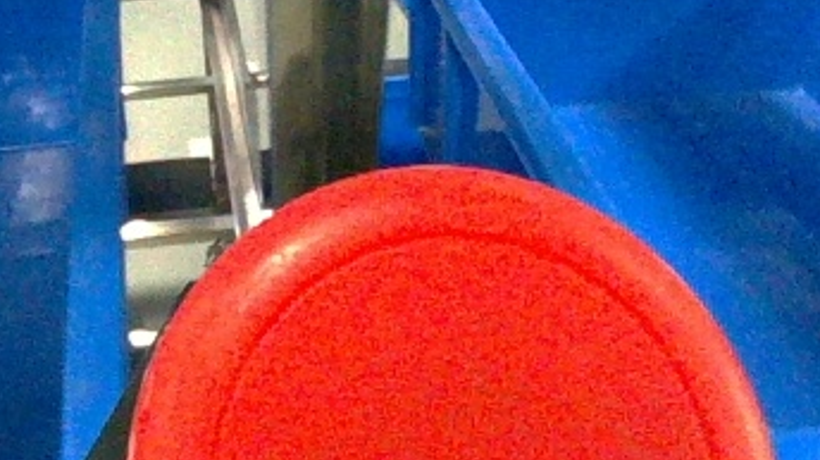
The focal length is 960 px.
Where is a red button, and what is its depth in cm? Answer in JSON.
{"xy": [456, 427], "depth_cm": 6.2}
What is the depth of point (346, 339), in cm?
6.3
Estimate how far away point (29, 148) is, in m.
0.721
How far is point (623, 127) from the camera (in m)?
0.726
